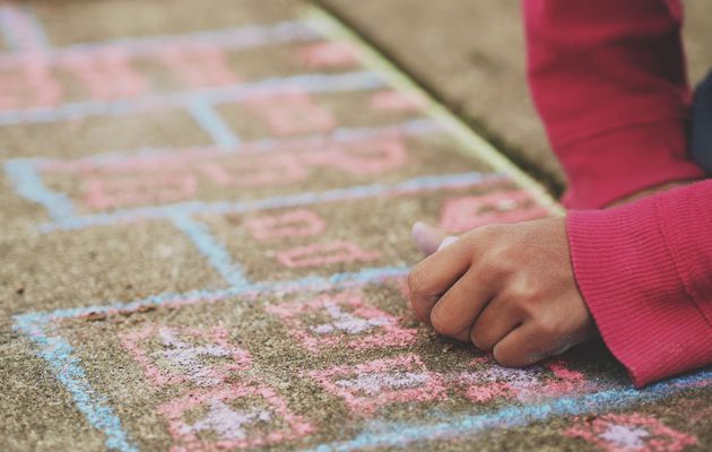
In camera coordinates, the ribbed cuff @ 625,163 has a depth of 86.7 centimeters.
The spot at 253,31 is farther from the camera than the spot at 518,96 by 18.2 centimeters.
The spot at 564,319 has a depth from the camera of 73.1 centimeters.
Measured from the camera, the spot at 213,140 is 103.3 centimeters away.
